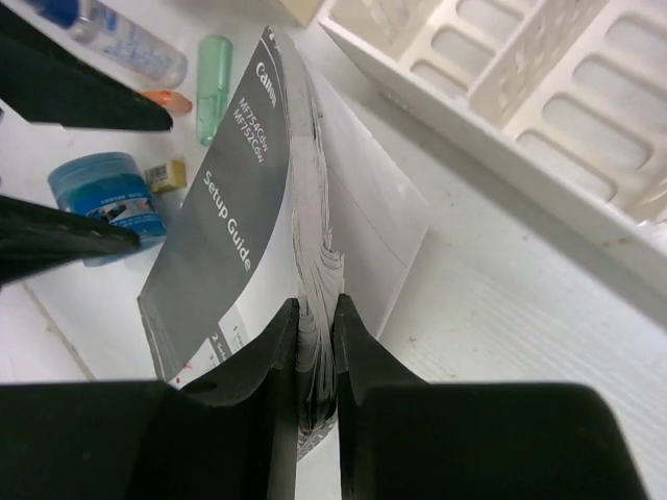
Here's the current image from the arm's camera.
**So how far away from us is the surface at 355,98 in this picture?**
27.9 cm

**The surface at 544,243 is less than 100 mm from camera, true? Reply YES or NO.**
NO

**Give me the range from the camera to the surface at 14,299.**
44.0 cm

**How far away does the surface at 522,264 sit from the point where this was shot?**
23.6 cm

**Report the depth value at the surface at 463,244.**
25.0 cm

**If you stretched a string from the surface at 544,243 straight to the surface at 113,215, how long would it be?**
28.8 cm

